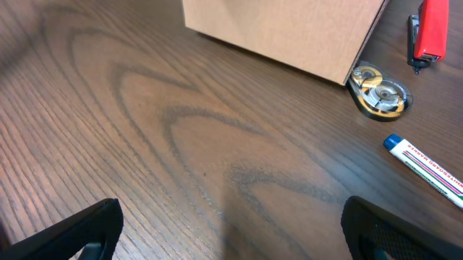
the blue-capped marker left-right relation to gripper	right
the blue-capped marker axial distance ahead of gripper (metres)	0.076
